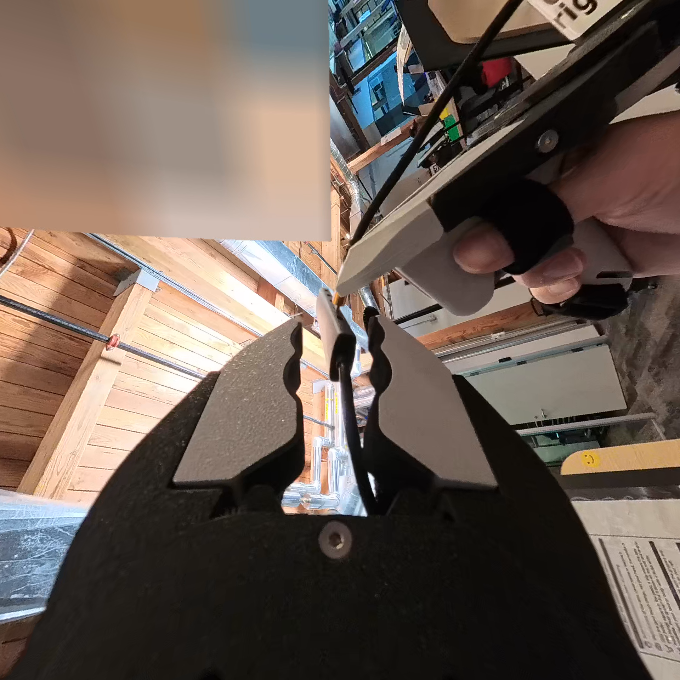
Tell me which of the hub @ 331,322 and point 409,534 is more distant from the lens.
The hub @ 331,322.
Checking: how far is point 543,221 from the hub @ 331,322? No need to be exact.
4 in.
Find the distance between point 89,280 and the camera. No need to be exact.
83 in.
Point 464,103 or point 487,161: which one is farther away from the camera?
Point 464,103.
Distance of point 514,416 from the lens? No need to be exact.
165 in.
Tell me which of point 653,387 and point 543,221 sits nearer to the lens.
Point 543,221.
